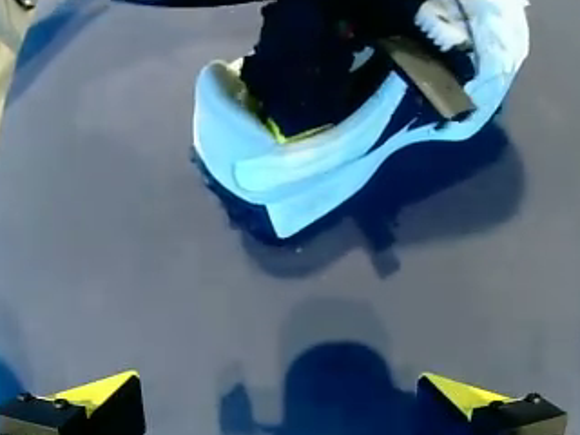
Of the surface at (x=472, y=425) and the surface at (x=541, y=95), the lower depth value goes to the surface at (x=472, y=425).
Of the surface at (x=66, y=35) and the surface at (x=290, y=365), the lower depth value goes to the surface at (x=290, y=365).
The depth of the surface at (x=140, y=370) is 24.0 centimetres.
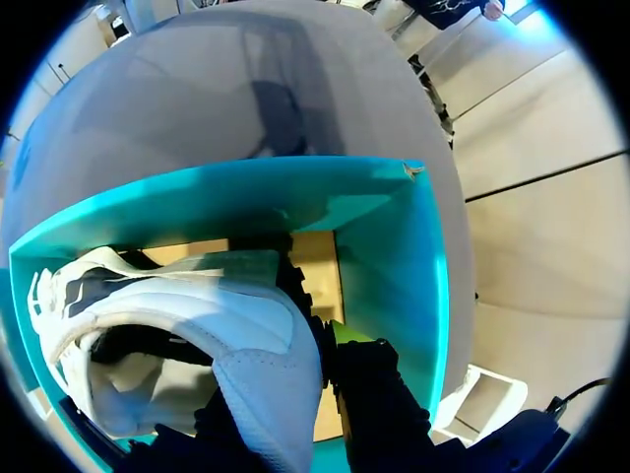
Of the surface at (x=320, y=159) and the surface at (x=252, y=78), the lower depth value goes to the surface at (x=320, y=159).
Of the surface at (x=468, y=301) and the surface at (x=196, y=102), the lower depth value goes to the surface at (x=196, y=102).
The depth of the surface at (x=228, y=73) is 21.1 centimetres.
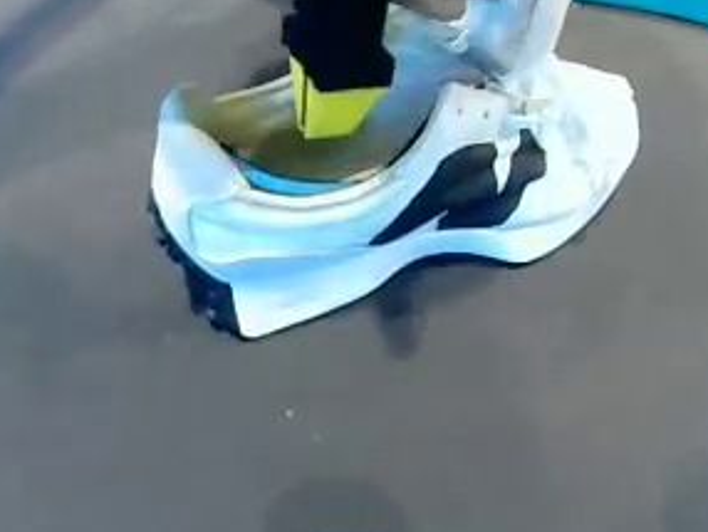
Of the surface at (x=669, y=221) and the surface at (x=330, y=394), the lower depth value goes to the surface at (x=330, y=394).
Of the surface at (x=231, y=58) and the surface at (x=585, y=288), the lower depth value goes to the surface at (x=585, y=288).
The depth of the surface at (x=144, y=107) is 34.6 centimetres.
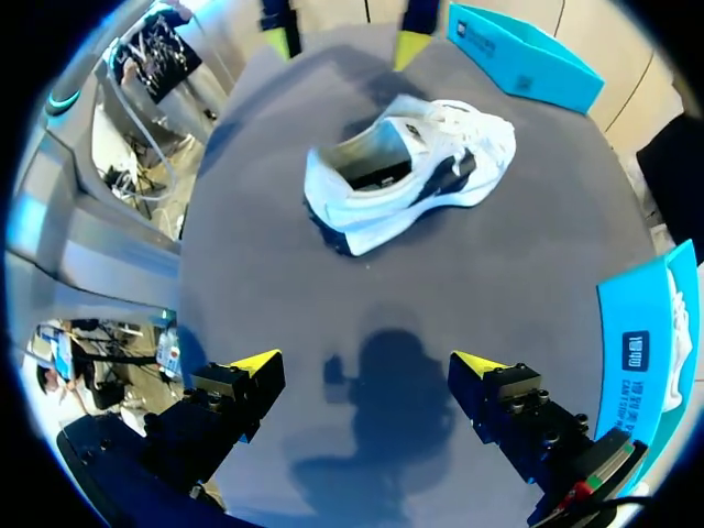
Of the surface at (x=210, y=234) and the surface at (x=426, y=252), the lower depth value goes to the surface at (x=426, y=252).
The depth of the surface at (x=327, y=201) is 17.9 centimetres.
